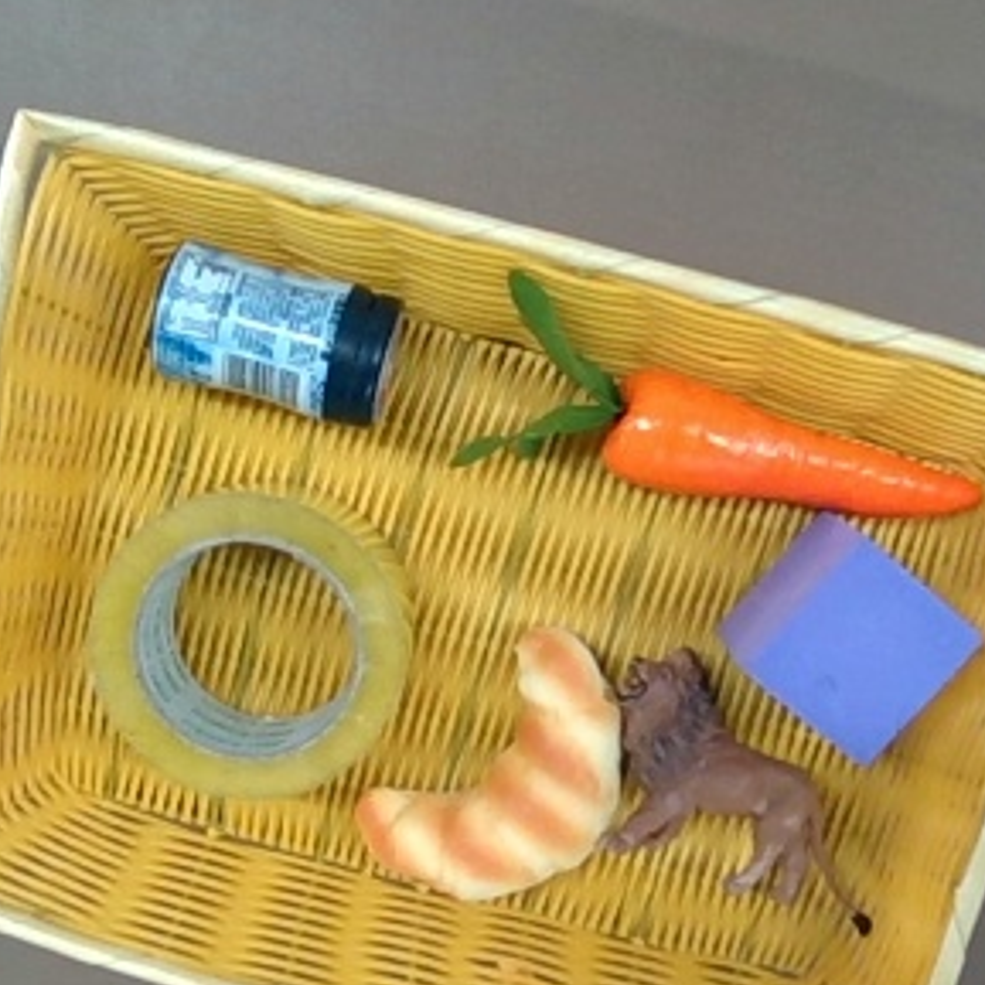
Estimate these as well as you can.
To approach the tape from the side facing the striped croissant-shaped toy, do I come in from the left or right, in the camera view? right
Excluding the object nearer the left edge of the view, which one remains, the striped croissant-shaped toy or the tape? the striped croissant-shaped toy
